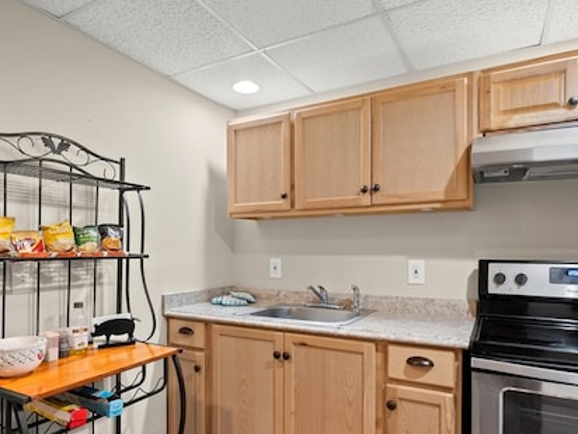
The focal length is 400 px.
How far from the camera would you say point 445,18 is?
1.84 metres

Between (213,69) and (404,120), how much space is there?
3.61 feet

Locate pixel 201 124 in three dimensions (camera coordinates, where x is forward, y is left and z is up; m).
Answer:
(2.67, 0.59, 0.62)

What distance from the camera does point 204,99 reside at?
271 centimetres

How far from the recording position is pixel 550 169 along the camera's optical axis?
1777mm

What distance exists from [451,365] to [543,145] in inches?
37.3

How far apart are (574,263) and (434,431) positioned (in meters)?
1.00

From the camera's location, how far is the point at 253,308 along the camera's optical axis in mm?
2457

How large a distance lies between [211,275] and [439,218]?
58.9 inches

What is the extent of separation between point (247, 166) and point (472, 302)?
1487 millimetres

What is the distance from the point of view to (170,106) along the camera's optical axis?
7.91ft

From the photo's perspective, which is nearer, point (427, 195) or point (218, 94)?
point (427, 195)

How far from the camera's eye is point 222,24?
1843 mm

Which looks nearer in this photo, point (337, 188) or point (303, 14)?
point (303, 14)

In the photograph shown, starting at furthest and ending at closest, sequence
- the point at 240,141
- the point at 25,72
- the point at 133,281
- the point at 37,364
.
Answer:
the point at 240,141 > the point at 133,281 > the point at 25,72 > the point at 37,364

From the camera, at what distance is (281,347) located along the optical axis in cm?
194

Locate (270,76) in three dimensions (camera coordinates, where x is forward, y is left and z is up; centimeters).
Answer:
(241, 12, 84)

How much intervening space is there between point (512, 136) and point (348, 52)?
929mm

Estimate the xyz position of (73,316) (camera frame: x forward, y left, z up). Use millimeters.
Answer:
(1805, 1005, -465)

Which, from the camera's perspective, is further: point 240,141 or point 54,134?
point 240,141

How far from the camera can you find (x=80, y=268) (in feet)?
6.06

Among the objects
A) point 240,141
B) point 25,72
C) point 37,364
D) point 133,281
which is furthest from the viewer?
point 240,141

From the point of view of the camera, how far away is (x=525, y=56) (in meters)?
2.14
